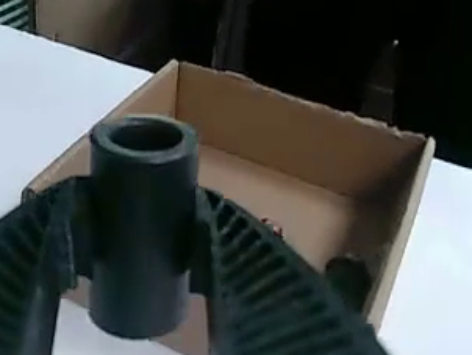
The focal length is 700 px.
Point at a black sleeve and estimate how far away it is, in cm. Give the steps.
Pixel: (143, 224)
Edge pixels: (144, 116), (144, 338)
Apparent span = 338 − 116 = 222 px
Actual span ≈ 4.2 cm
Depth = focal length × actual span / apparent span = 700 × 4.2 / 222 = 13.2 cm
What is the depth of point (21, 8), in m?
1.201
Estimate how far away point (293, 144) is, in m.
0.411
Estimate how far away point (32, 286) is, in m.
0.103
